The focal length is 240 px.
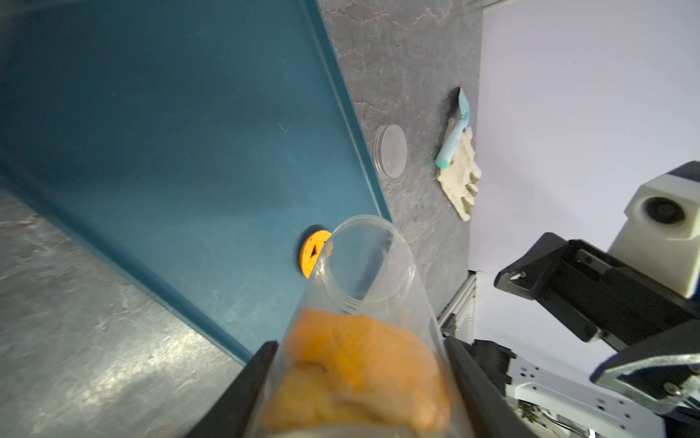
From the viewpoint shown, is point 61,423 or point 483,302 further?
point 483,302

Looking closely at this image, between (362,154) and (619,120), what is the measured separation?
634mm

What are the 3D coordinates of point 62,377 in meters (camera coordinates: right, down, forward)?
(-0.148, 0.077, 0.125)

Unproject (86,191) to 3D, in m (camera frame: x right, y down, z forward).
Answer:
(-0.133, -0.011, 0.122)

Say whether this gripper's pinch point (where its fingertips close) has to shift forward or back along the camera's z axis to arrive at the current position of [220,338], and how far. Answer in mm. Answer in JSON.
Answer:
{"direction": "forward", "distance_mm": 85}

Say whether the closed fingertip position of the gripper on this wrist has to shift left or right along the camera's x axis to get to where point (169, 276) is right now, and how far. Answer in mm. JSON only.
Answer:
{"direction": "left", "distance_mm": 114}

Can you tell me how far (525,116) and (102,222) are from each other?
78.6 cm

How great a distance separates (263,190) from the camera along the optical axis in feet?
0.639

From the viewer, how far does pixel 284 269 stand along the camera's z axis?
0.715ft

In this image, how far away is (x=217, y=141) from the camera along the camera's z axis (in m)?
0.166

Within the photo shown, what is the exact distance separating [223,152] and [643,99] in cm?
78.8

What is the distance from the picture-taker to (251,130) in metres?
0.183

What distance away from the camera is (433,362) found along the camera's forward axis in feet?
0.240

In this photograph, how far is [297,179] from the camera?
0.219 meters

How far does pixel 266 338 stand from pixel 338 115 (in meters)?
0.207

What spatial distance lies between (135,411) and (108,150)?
144 millimetres

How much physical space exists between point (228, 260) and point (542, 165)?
740 mm

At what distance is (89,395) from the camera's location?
0.436 ft

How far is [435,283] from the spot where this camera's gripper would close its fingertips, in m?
0.474

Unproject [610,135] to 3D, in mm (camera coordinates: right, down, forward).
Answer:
(572, -167, 544)

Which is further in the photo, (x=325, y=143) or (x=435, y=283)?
(x=435, y=283)

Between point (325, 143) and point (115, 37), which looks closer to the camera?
point (115, 37)

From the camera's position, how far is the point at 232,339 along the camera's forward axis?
0.188m

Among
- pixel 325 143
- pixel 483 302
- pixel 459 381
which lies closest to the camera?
pixel 459 381

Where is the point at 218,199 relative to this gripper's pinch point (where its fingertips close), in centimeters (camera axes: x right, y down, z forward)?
(-9.3, -6.1, 7.5)

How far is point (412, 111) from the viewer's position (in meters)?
0.372

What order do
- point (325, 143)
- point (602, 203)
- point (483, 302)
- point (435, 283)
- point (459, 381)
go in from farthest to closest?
1. point (483, 302)
2. point (602, 203)
3. point (435, 283)
4. point (325, 143)
5. point (459, 381)
